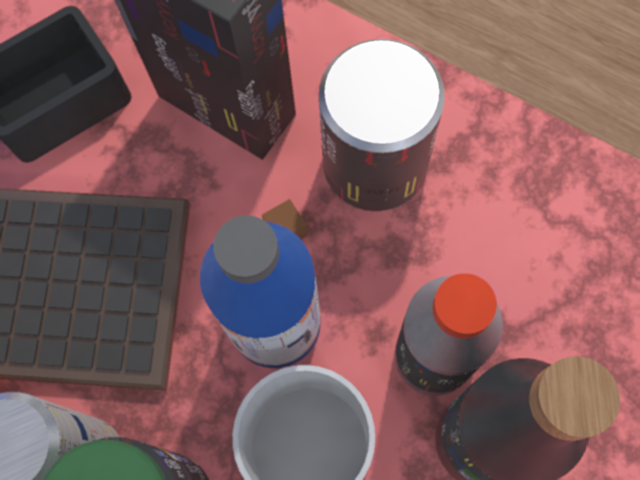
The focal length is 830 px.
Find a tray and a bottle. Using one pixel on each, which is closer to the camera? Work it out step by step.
Tray: pixel (50, 73), depth: about 61.7 cm
Bottle: pixel (262, 291), depth: about 41.1 cm
Compare the depths: 41.1 < 61.7
Answer: bottle
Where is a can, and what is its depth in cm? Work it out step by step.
Location: (379, 122)
Opposite edges: (319, 110), (434, 139)
Size in the image = sqrt((434 - 319)^2 + (139 - 110)^2) = 119 px
Actual size: about 7.1 cm
Depth = focal length * actual size / size in the image = 830 * 7.1 / 119 = 49.5 cm
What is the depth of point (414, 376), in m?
0.50
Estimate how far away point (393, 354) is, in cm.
55.0
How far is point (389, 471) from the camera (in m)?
0.53
